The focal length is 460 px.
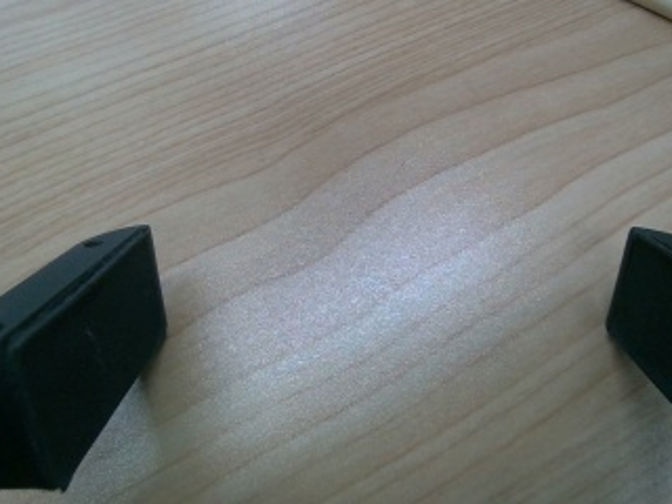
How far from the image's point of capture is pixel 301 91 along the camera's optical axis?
122 mm

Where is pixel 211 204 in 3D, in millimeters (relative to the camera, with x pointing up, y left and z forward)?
(12, 30, 113)

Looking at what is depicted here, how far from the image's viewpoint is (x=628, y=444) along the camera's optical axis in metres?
0.091

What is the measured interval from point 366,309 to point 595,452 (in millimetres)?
56

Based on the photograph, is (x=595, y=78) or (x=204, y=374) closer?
(x=204, y=374)

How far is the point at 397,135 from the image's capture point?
0.117 m

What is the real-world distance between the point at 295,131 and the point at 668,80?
104mm

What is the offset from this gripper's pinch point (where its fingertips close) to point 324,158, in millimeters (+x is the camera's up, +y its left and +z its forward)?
(25, 18, 4)

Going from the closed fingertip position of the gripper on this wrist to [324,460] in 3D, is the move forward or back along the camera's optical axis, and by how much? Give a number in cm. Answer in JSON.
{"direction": "back", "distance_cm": 1.9}

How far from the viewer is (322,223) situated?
0.357ft

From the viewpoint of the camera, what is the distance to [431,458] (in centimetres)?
9.1

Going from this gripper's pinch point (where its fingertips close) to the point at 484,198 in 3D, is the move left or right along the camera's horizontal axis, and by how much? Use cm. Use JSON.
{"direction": "right", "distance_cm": 2.1}

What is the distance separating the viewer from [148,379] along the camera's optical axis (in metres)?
0.099

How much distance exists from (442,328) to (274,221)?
0.152 ft

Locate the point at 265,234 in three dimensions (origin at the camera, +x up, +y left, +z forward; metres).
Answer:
(0.004, 0.016, 0.109)

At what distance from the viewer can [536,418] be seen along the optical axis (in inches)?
3.67

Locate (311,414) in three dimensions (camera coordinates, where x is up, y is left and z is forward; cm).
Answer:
(-3.4, 0.5, 9.5)

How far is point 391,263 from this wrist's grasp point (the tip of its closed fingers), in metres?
0.006

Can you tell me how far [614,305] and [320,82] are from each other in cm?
9.1

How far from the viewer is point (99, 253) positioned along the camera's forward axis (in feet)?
0.245

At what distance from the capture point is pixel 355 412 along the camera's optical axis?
0.312ft

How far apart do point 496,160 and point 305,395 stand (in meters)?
0.073

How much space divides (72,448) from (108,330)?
0.056 feet

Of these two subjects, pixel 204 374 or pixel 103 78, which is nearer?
pixel 204 374

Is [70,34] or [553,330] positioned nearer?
[553,330]
